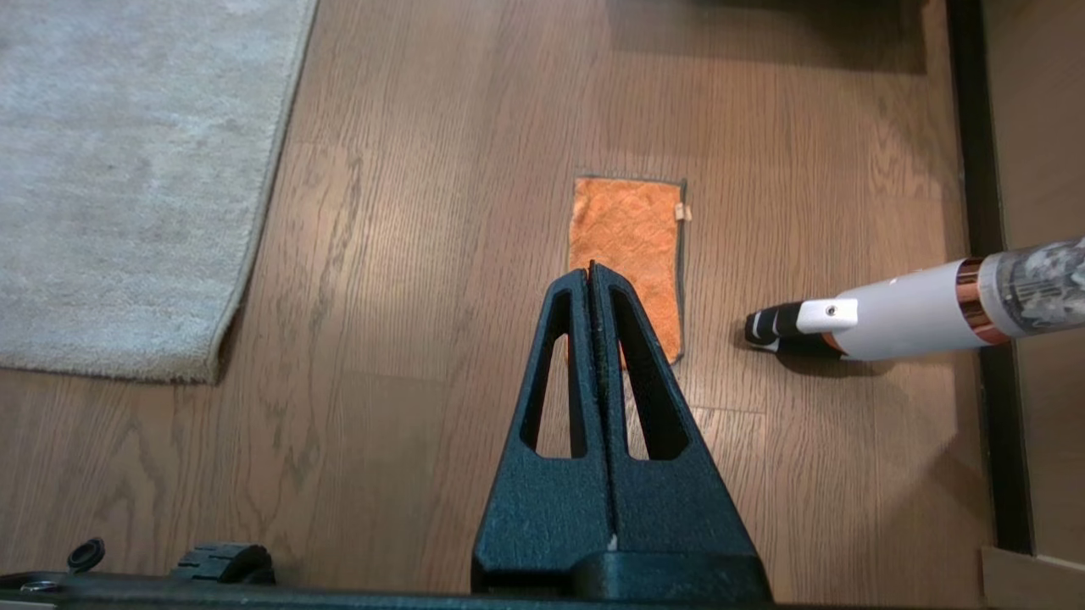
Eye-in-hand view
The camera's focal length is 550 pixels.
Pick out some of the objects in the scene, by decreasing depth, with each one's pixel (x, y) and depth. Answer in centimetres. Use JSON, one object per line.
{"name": "gray rug", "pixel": [141, 140], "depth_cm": 73.1}
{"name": "orange cloth", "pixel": [631, 228], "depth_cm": 68.8}
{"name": "white handheld vacuum", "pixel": [999, 297], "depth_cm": 41.8}

